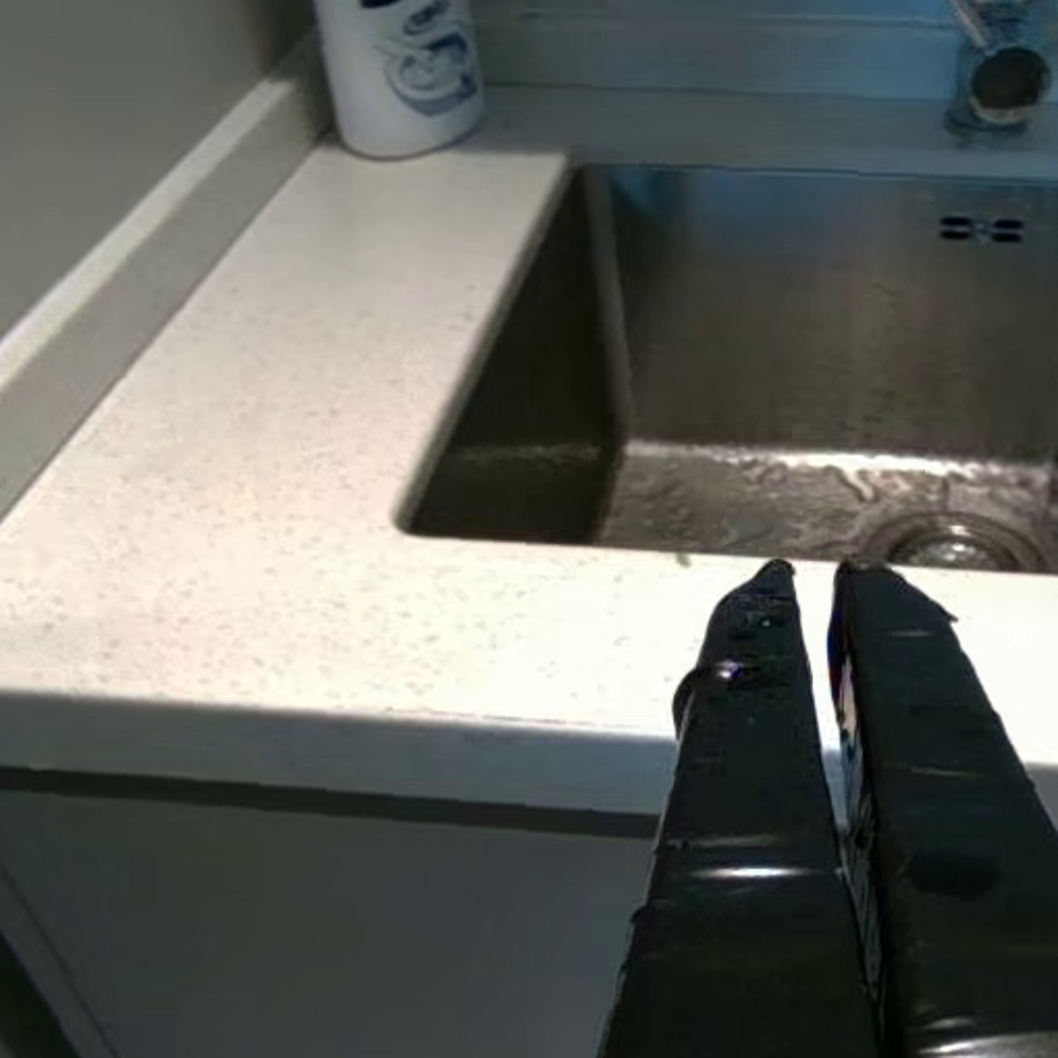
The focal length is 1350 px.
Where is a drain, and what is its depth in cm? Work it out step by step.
Location: (923, 539)
Edge pixels: (874, 536), (1032, 547)
Apparent size = √((1032 - 874)² + (547 - 536)²) = 158 px
Actual size ≈ 10.1 cm
Distance from the camera = focal length × actual size / apparent size = 1350 × 10.1 / 158 = 86.3 cm
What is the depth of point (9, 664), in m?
0.473
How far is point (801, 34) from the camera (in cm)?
85.6
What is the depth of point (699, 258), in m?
0.850
